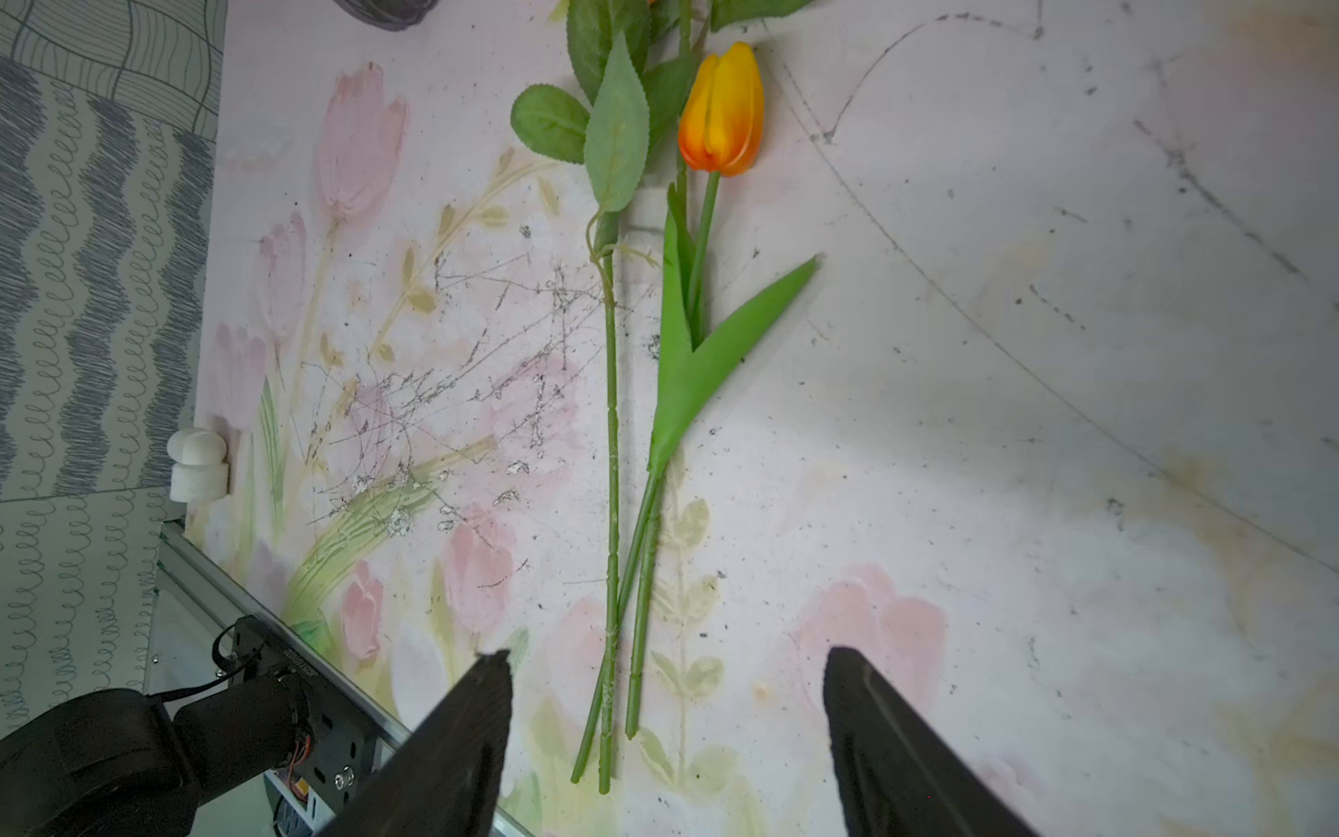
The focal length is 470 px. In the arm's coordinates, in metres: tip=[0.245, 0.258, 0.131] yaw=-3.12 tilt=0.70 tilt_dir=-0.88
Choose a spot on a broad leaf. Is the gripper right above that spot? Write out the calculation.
Broad leaf: pixel (551, 117)
Spot straight below the gripper: (794, 553)
Error right in the image ~ -0.106 m
Error up in the image ~ 0.190 m
Image right, in the arm's axes = (cos(yaw), sin(yaw)) = (cos(-3.12), sin(-3.12)) = (-1.000, -0.022)
Image up, in the arm's axes = (-sin(yaw), cos(yaw)) = (0.022, -1.000)
Move = error right * image right + error up * image up = -0.106 * (-1.000, -0.022) + 0.190 * (0.022, -1.000) = (0.110, -0.188) m
Target = tip + move = (0.245, 0.258) + (0.110, -0.188) = (0.355, 0.070) m
Distance to move = sqrt(0.110**2 + (-0.188)**2) = 0.218 m
Lined up (within 0.02 m)? 0.218 >= 0.02, so no
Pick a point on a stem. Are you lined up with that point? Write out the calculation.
Stem: pixel (653, 527)
Spot straight below the gripper: (794, 553)
Error right in the image ~ -0.067 m
Error up in the image ~ 0.004 m
Image right, in the arm's axes = (cos(yaw), sin(yaw)) = (cos(-3.12), sin(-3.12)) = (-1.000, -0.022)
Image up, in the arm's axes = (-sin(yaw), cos(yaw)) = (0.022, -1.000)
Move = error right * image right + error up * image up = -0.067 * (-1.000, -0.022) + 0.004 * (0.022, -1.000) = (0.067, -0.003) m
Target = tip + move = (0.245, 0.258) + (0.067, -0.003) = (0.312, 0.255) m
Distance to move = sqrt(0.067**2 + (-0.003)**2) = 0.067 m
Lined up (within 0.02 m)? 0.067 >= 0.02, so no
